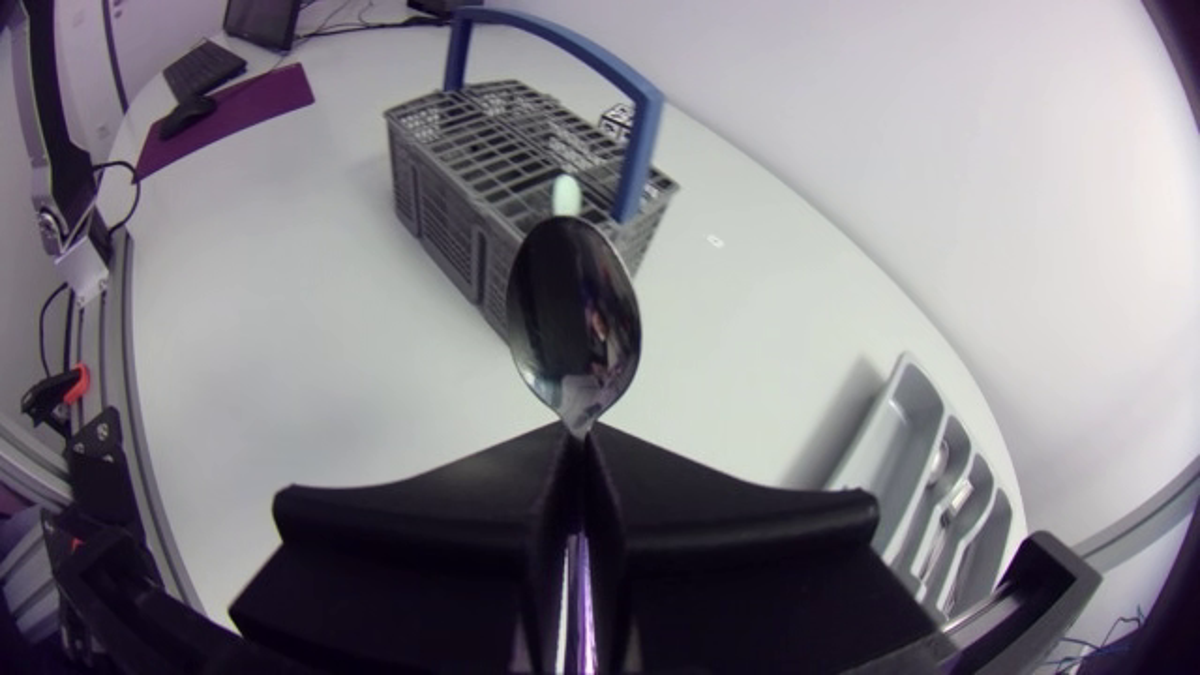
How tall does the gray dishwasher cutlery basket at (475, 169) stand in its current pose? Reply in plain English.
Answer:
It stands 16.0 cm high.
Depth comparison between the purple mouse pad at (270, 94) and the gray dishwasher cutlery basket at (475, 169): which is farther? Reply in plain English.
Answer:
That's the purple mouse pad.
